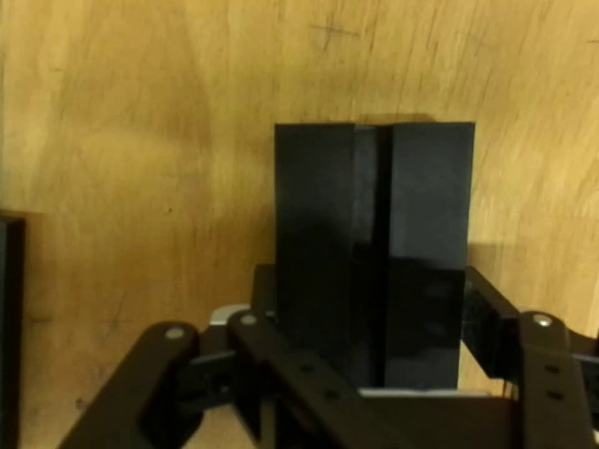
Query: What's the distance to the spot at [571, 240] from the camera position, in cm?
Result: 18.2
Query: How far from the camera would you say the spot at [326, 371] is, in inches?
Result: 3.7
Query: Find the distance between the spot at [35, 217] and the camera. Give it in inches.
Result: 6.4
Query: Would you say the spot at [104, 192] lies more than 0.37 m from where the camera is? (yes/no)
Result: no
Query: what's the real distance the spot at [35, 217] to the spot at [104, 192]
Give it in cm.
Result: 2.7
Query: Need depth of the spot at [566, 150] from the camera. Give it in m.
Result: 0.176
